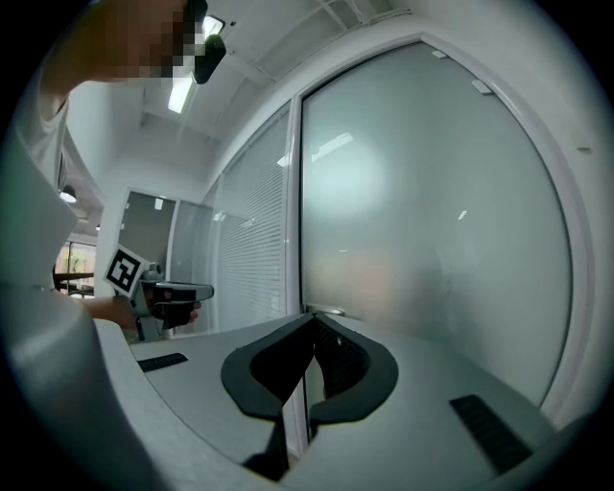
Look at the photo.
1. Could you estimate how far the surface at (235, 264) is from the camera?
88.4 cm
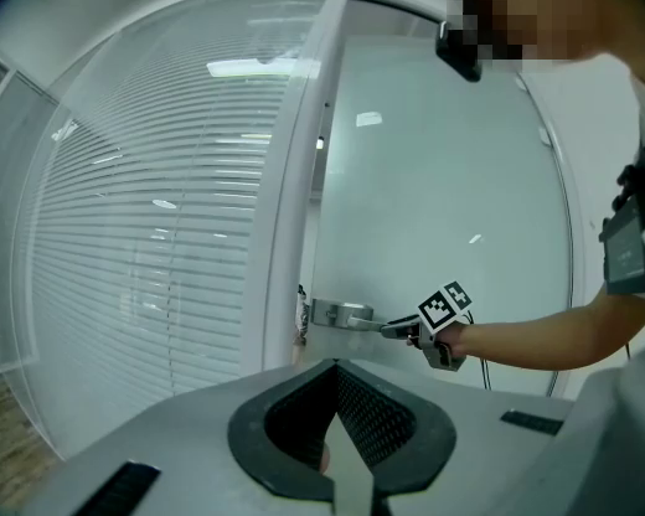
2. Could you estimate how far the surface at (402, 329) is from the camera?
35.8 cm
